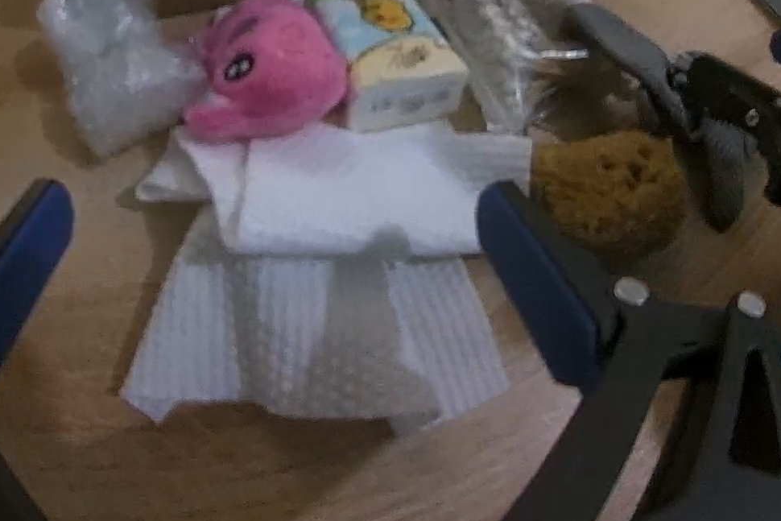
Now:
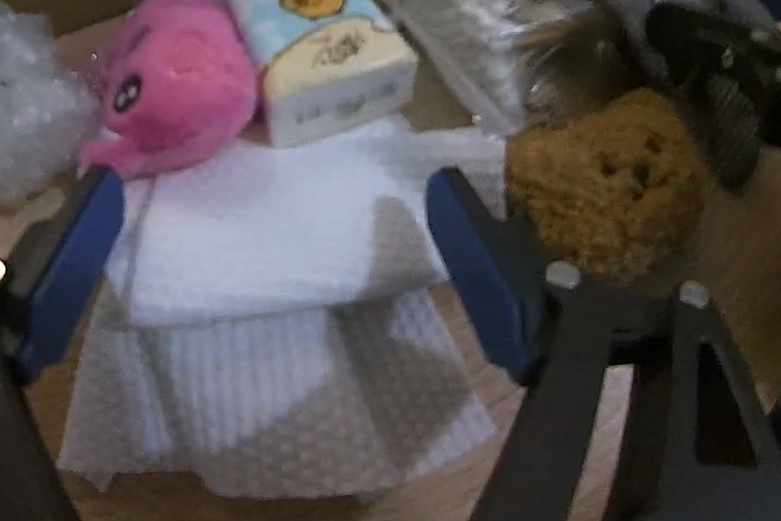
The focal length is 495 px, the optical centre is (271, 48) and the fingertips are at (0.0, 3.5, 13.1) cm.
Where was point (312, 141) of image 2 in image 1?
[379, 131]
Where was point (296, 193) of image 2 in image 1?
[368, 168]
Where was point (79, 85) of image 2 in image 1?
[188, 57]
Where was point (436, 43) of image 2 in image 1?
[473, 58]
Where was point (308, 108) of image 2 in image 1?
[381, 100]
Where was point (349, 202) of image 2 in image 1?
[409, 180]
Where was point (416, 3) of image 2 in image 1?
[463, 25]
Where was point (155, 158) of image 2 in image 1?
[257, 122]
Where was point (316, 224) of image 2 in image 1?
[383, 194]
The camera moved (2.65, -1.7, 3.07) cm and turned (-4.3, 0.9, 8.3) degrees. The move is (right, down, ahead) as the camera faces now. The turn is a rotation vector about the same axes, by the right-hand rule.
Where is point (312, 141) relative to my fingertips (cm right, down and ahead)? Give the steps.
In image 1: (379, 131)
Lens distortion: small
With the camera's turn undone = (379, 131) rotated by (4.3, -0.9, -8.3) degrees = (378, 77)
Disparity in x = 378 − 312 = 66 px
Pixels from centre = 378 − 271 = 107 px
Depth = (focal length × move right − pixels from centre × move ahead) / disparity = (495 × 2.65 − 107 × 3.07) / 66 = (1311.75 − 328.49) / 66 = 983.26 / 66 = 14.9 cm
Right of the camera = (x − centre x) × depth / focal length = (312 − 271) × 14.9 / 495 = 1.2 cm
Down from the camera = (y − centre y) × depth / focal length = (141 − 48) × 14.9 / 495 = 2.8 cm
From the fingertips = (right, down, depth) − fingertips = (1.2, 2.8, 14.9) − (0.0, 3.5, 13.1) = (1.2, -0.7, 1.8) cm
Between the fingers? no
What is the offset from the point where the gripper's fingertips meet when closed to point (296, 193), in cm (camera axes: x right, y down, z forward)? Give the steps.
In image 1: (368, 168)
Lens distortion: small
With the camera's turn undone = (368, 168) rotated by (4.3, -0.9, -8.3) degrees = (372, 115)
Disparity in y = 115 − 193 = -78 px
Pixels from centre = 115 − 48 = 67 px
Depth = (focal length × move down − pixels from centre × move ahead) / disparity = (495 × (-1.7) − 67 × 3.07) / (-78) = (-841.5 − 205.69) / (-78) = -1047.19 / (-78) = 13.4 cm
Right of the camera = (x − centre x) × depth / focal length = (296 − 271) × 13.4 / 495 = 0.7 cm
Down from the camera = (y − centre y) × depth / focal length = (193 − 48) × 13.4 / 495 = 3.9 cm
From the fingertips = (right, down, depth) − fingertips = (0.7, 3.9, 13.4) − (0.0, 3.5, 13.1) = (0.7, 0.4, 0.3) cm
Between the fingers? yes
